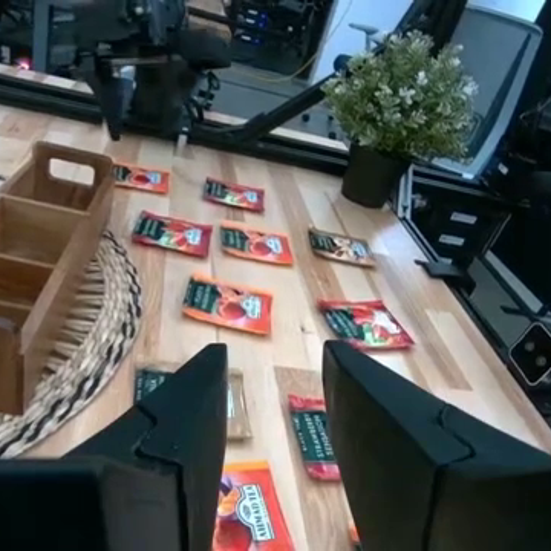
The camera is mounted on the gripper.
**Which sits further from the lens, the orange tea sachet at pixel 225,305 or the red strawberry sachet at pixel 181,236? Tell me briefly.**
The red strawberry sachet is deeper.

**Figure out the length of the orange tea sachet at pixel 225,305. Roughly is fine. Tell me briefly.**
It's about 7 cm long.

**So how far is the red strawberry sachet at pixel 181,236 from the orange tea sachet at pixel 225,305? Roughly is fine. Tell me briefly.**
I get 11 cm.

